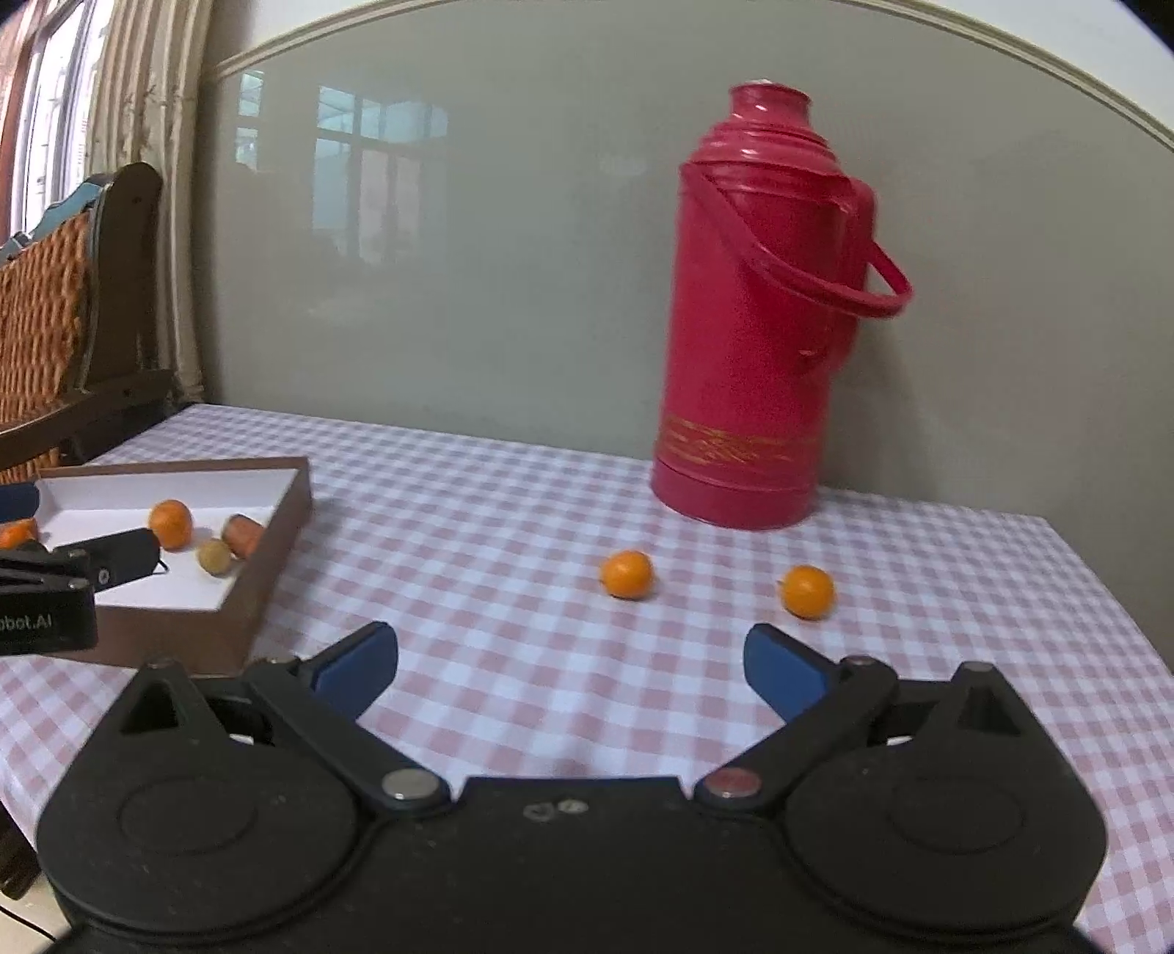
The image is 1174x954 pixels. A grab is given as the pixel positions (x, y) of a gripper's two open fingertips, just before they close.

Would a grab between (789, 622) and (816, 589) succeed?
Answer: Yes

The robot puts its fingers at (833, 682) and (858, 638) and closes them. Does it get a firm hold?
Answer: No

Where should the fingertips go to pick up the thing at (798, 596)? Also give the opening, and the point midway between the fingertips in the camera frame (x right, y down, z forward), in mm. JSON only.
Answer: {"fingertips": [[764, 608], [839, 600]], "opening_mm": 59, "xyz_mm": [149, 69, 328]}

